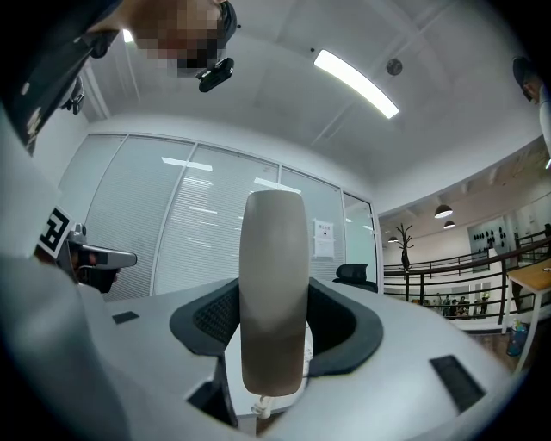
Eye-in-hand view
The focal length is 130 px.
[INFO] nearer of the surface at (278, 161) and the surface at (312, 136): surface at (278, 161)
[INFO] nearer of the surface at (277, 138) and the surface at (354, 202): surface at (277, 138)
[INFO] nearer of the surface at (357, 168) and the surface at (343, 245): surface at (343, 245)
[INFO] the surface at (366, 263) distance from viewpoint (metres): 1.8
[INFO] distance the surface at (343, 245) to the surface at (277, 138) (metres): 1.8
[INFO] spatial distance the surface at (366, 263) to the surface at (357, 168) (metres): 1.8
